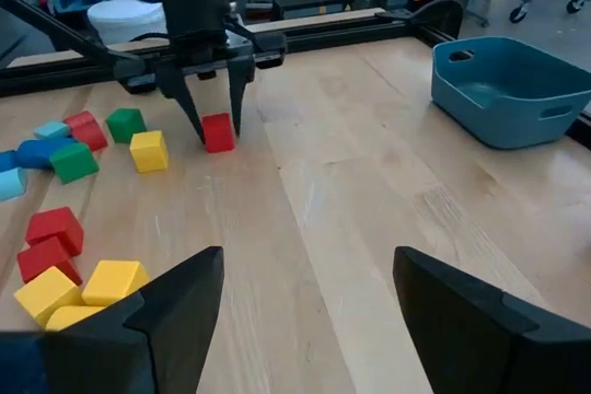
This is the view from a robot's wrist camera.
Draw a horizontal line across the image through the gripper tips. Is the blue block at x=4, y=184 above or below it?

above

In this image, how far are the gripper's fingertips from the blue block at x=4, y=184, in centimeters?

37.0 cm

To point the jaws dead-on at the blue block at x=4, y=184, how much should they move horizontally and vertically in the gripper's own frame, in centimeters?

left by 28.0 cm, then down by 5.5 cm

